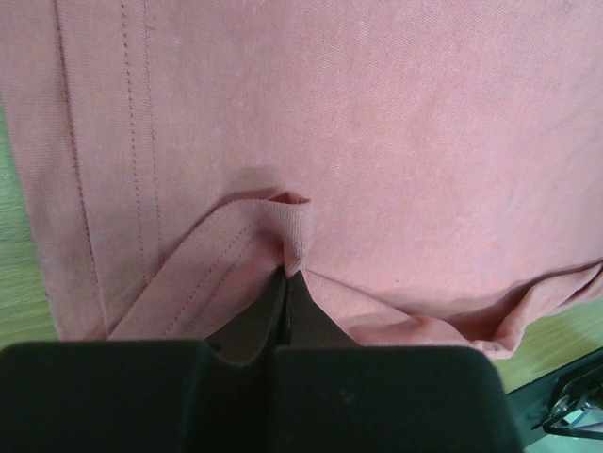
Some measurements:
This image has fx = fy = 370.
Say which is nearer to the lens: the point at x=265, y=328 or the point at x=491, y=113.
=> The point at x=265, y=328.
Looking at this photo, would you say the point at x=493, y=105 is nearer to the camera than the point at x=140, y=246? True or false?
=> False.
What distance is the point at x=485, y=188 from the camera at? Answer in mm. Roughly is fine.
=> 190 mm.
At what distance from the camera does the point at x=43, y=238 appear? Answer in mm. Roughly is fine.
=> 111 mm.
